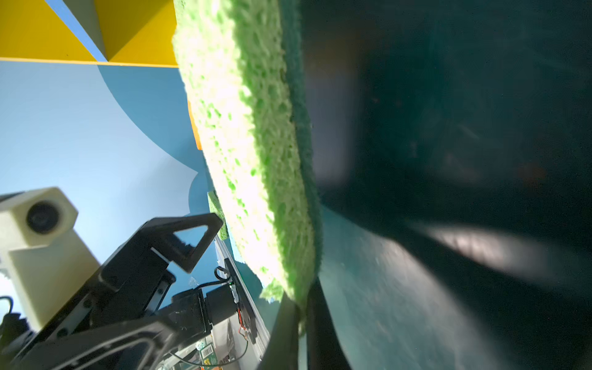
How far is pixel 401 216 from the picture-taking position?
90 mm

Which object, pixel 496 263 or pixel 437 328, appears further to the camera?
pixel 437 328

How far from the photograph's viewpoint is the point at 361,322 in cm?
12.6

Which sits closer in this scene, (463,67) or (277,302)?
(463,67)

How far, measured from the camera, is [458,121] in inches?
2.64

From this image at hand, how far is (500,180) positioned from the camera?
2.39 inches

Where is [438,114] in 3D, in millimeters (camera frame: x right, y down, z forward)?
(49, -18, 71)

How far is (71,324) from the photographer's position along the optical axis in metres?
0.13

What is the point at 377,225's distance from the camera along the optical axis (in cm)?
10.2

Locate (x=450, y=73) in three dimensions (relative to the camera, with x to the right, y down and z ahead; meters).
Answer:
(0.049, -0.029, 0.066)

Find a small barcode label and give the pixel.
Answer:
[207, 353]

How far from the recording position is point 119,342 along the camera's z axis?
0.377ft

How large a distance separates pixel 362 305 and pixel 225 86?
0.13 m

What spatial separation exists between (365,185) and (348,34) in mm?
67

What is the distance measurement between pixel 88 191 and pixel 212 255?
0.40 metres

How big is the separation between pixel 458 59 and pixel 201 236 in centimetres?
24.1

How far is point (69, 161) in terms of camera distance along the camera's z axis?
52.3 cm

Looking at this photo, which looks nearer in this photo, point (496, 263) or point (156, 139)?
point (496, 263)
